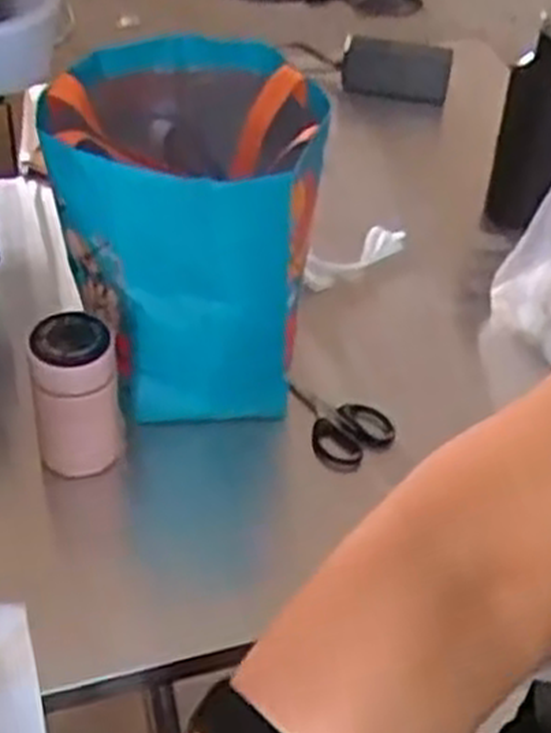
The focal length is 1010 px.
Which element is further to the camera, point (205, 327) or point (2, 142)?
point (2, 142)

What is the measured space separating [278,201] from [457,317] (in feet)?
1.13

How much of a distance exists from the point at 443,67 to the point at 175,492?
0.71 m

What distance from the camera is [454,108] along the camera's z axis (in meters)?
1.32

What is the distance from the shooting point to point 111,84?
821mm

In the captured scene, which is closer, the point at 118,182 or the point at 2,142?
the point at 118,182

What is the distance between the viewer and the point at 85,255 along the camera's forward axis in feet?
2.58

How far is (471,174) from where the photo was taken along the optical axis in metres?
1.29

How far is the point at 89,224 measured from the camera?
0.76 metres

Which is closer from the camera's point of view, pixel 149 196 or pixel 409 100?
pixel 149 196

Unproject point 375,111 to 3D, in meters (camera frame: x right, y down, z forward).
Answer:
(0.126, -0.324, 1.287)

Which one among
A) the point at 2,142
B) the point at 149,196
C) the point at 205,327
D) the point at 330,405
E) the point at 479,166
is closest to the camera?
the point at 149,196

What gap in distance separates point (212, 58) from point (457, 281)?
0.34m

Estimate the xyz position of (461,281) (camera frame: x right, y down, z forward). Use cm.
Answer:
(18.9, -8.8, 104.2)

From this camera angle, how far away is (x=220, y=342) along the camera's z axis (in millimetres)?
804

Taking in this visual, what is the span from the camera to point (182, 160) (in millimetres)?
903

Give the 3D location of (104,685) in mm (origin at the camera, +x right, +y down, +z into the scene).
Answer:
(-118, 219, 695)

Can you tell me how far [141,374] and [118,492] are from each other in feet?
0.41

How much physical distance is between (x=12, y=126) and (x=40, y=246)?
0.16 meters

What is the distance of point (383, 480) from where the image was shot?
900 millimetres

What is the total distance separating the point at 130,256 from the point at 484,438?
1.392ft

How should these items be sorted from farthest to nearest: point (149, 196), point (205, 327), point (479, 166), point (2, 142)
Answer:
1. point (479, 166)
2. point (2, 142)
3. point (205, 327)
4. point (149, 196)

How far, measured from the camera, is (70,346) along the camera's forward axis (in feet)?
2.41
